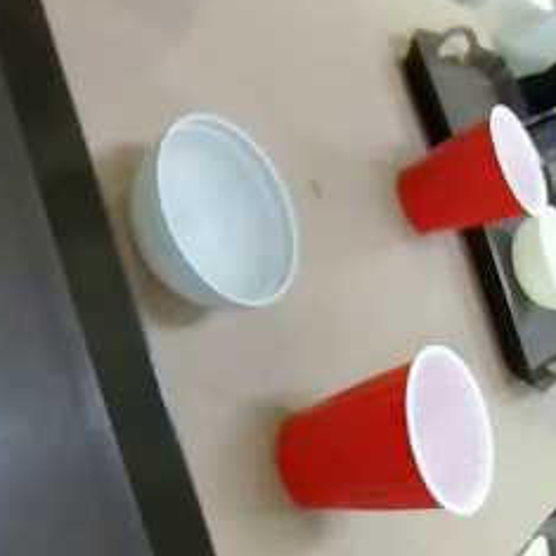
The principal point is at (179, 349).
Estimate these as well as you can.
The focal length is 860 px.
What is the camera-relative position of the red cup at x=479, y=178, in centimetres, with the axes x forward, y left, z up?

(68.3, -25.1, 14.4)

